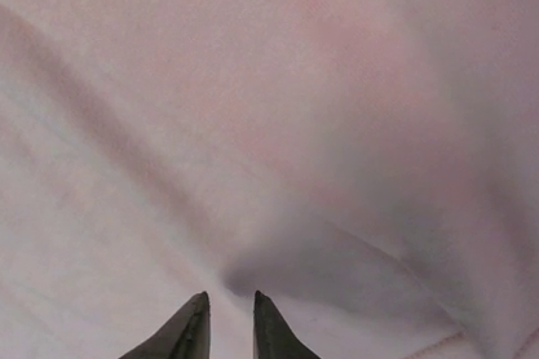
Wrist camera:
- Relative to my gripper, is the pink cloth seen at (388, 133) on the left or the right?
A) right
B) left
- A)
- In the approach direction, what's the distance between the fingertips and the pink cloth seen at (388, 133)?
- 10 mm
